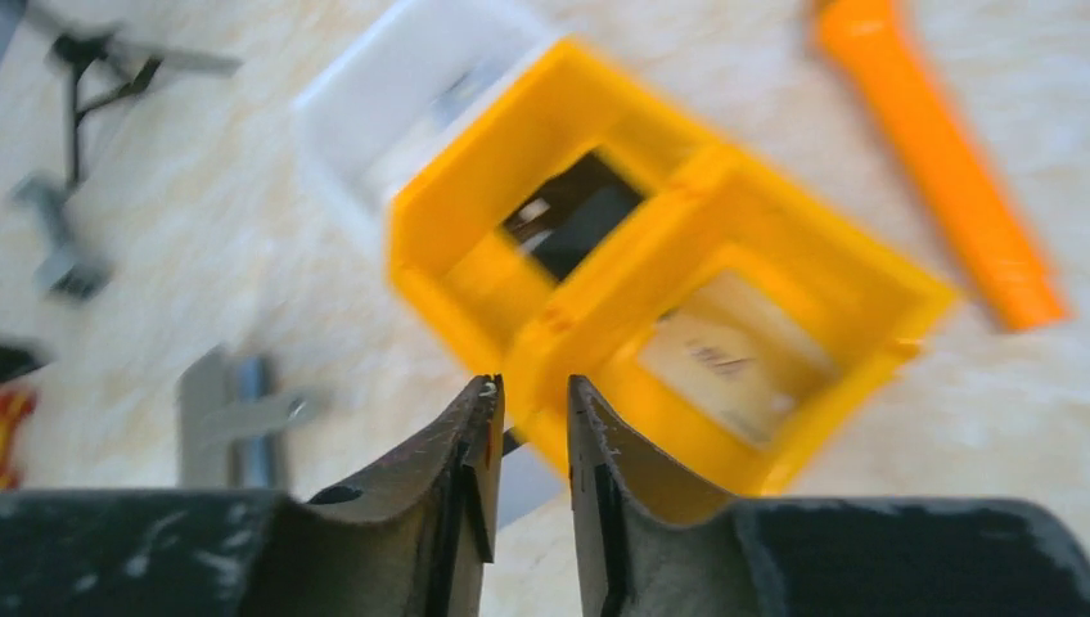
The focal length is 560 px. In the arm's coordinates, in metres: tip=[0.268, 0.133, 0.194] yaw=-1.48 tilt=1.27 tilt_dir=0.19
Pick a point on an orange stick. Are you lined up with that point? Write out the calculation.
Orange stick: at (860, 35)
Spot straight below the gripper: (627, 467)
Offset right in the image: about 0.152 m
Offset up in the image: about 0.227 m
Image right, in the arm's axes = (cos(yaw), sin(yaw)) = (cos(-1.48), sin(-1.48)) = (0.091, -0.996)
Image up, in the arm's axes = (-sin(yaw), cos(yaw)) = (0.996, 0.091)
Move = offset right * image right + offset up * image up = 0.152 * (0.091, -0.996) + 0.227 * (0.996, 0.091) = (0.240, -0.131) m
Goal = tip + move = (0.268, 0.133) + (0.240, -0.131) = (0.508, 0.002) m
Length of the move = sqrt(0.240^2 + (-0.131)^2) = 0.273 m
Lined up (within 0.02 m)? 0.273 >= 0.02, so no
